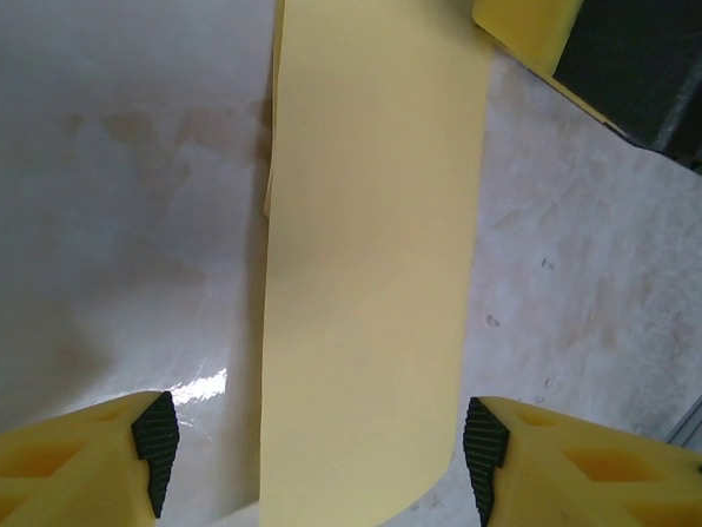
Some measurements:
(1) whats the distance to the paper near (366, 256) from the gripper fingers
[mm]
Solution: The gap is 68 millimeters.
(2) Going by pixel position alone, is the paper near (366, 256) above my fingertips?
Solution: Yes.
